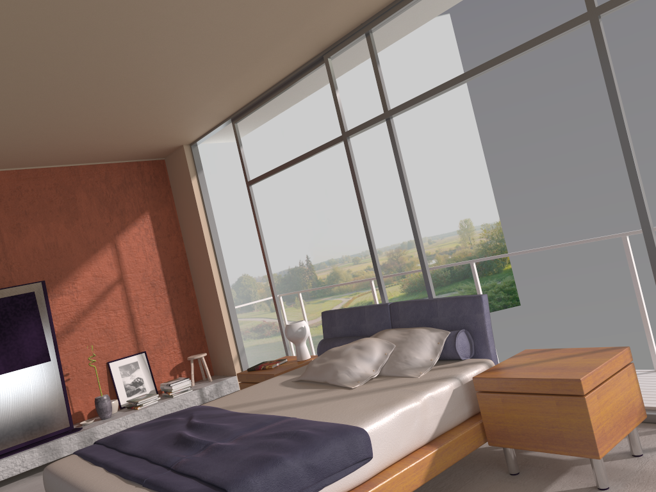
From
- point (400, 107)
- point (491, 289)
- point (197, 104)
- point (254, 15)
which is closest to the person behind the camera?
point (254, 15)

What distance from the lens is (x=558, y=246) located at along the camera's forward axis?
4427 mm

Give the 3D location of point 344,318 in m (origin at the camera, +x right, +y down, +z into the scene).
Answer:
(0.13, 0.60, 4.66)

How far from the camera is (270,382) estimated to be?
172 inches

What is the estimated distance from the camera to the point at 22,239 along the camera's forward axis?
6.20 meters

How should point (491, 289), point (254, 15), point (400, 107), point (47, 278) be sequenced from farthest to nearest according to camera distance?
point (491, 289) > point (47, 278) > point (400, 107) > point (254, 15)

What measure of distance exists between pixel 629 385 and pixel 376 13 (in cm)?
316

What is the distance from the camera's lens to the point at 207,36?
162 inches

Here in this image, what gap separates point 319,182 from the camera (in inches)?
942

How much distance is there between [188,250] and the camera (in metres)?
7.31

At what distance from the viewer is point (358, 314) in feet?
14.9

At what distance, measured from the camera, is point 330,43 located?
4.82 m

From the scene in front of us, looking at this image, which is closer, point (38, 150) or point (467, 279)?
point (38, 150)

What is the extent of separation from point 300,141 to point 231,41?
19864 mm

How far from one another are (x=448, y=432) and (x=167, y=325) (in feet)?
15.5

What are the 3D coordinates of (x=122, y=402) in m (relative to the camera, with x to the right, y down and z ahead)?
(-2.34, 1.78, 6.47)

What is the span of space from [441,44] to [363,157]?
5.83 m

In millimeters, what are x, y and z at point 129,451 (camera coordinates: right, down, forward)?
(-1117, 1153, 3191)

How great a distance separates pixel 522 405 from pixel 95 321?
5140mm

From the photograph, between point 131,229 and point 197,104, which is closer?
point 197,104

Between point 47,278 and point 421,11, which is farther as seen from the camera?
point 47,278

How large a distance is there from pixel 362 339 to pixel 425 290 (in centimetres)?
2027

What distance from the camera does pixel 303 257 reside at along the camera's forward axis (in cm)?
2385
